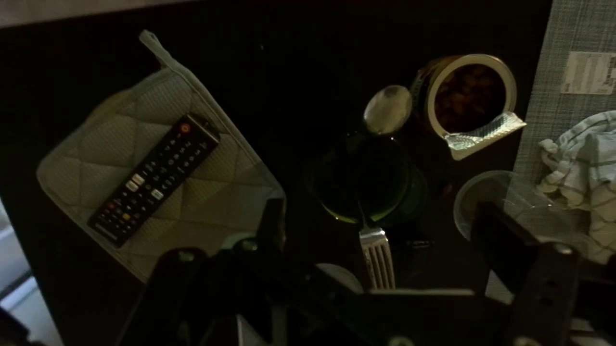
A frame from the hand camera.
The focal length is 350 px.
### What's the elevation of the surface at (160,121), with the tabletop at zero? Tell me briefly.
Its height is 0.016 metres.

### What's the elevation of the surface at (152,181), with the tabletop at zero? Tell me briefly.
Its height is 0.036 metres.

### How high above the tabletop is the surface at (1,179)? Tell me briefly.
Its height is 0.000 metres.

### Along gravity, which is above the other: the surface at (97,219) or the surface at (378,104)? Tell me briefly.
The surface at (378,104) is higher.

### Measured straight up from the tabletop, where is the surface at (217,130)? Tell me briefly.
Its height is 0.016 metres.

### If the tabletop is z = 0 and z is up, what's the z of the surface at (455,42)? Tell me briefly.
It's 0.000 metres up.

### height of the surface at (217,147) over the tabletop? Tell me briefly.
It's 0.017 metres up.

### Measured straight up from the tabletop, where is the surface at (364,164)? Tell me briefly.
Its height is 0.100 metres.

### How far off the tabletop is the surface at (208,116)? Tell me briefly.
Its height is 0.015 metres.

